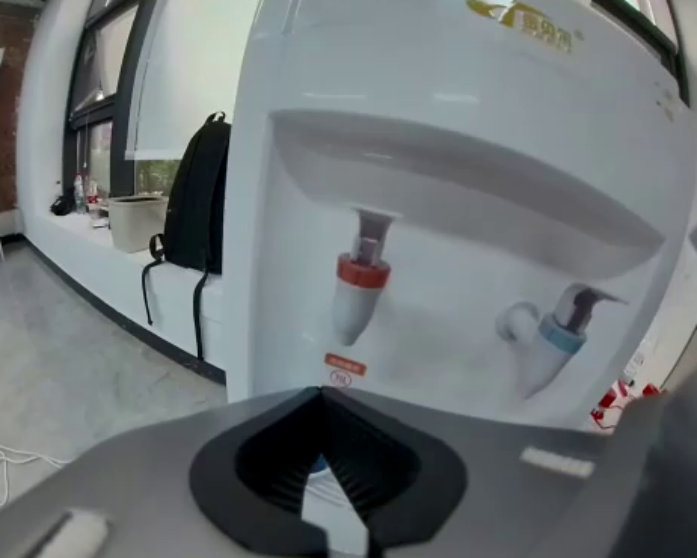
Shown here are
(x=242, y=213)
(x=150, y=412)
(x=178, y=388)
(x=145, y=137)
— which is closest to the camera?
(x=242, y=213)

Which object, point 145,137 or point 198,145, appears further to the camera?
point 145,137

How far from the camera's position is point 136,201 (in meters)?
0.71

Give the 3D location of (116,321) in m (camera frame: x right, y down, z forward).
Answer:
(-1.161, 0.222, 0.803)

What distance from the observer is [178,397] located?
659mm

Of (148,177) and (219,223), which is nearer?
(219,223)

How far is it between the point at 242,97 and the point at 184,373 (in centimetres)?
100.3

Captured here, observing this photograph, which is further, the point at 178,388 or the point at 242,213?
the point at 178,388

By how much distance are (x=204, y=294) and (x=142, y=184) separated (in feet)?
3.31

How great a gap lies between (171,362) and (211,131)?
0.92 metres

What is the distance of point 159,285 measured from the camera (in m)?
0.63

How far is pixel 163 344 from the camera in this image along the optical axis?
72.9cm

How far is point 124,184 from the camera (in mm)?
874

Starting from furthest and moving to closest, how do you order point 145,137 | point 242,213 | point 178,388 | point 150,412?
point 145,137 → point 178,388 → point 150,412 → point 242,213

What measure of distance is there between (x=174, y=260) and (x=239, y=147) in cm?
77.9

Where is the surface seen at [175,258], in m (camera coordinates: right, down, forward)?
(-0.604, -0.073, 0.666)

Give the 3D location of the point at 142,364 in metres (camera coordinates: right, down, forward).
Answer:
(-0.857, 0.366, 0.700)

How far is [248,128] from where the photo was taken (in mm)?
111

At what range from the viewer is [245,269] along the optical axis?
0.462ft

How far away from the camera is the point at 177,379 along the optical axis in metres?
0.71

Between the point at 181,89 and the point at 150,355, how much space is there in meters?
1.26

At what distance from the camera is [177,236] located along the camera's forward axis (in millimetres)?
641

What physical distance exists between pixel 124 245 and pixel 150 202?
0.20 m
